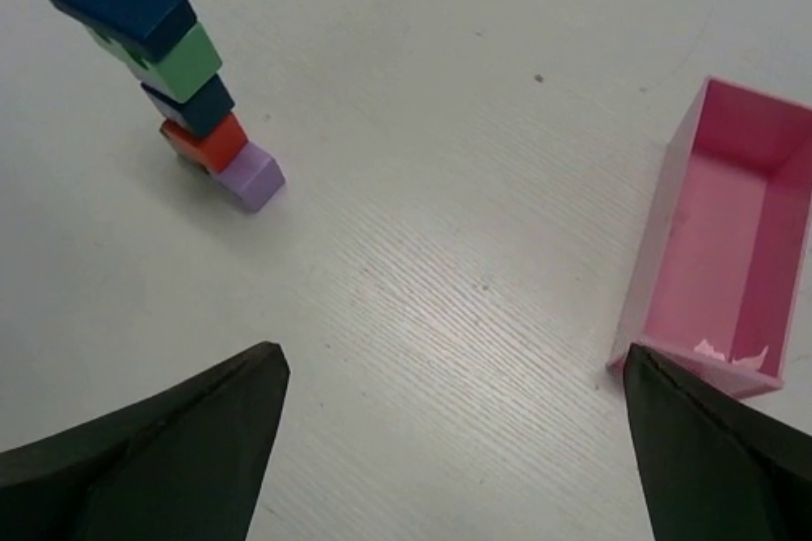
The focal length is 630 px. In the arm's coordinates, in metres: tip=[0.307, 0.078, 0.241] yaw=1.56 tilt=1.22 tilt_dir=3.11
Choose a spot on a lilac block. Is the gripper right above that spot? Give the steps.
Lilac block: pixel (252, 176)
Going straight down, the gripper lands at: (454, 449)
Gap right in the picture ≈ -0.125 m
Gap up in the picture ≈ 0.157 m
Picture right, in the arm's axes = (cos(yaw), sin(yaw)) = (cos(1.56), sin(1.56)) = (0.011, 1.000)
Picture up, in the arm's axes = (-sin(yaw), cos(yaw)) = (-1.000, 0.011)
Move = gap right × picture right + gap up × picture up = -0.125 × (0.011, 1.000) + 0.157 × (-1.000, 0.011) = (-0.158, -0.123) m
Target = tip + move = (0.307, 0.078) + (-0.158, -0.123) = (0.149, -0.045) m
Length of the move = √((-0.158)² + (-0.123)²) = 0.200 m
Lined up (within 0.02 m)? 0.200 ≥ 0.02, so no
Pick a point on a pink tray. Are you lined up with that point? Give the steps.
Pink tray: pixel (712, 293)
Going straight down, the gripper lands at: (454, 449)
Gap right in the picture ≈ 0.161 m
Gap up in the picture ≈ 0.097 m
Picture right, in the arm's axes = (cos(yaw), sin(yaw)) = (cos(1.56), sin(1.56)) = (0.011, 1.000)
Picture up, in the arm's axes = (-sin(yaw), cos(yaw)) = (-1.000, 0.011)
Move = gap right × picture right + gap up × picture up = 0.161 × (0.011, 1.000) + 0.097 × (-1.000, 0.011) = (-0.095, 0.162) m
Target = tip + move = (0.307, 0.078) + (-0.095, 0.162) = (0.212, 0.240) m
Length of the move = √((-0.095)² + 0.162²) = 0.188 m
Lined up (within 0.02 m)? 0.188 ≥ 0.02, so no
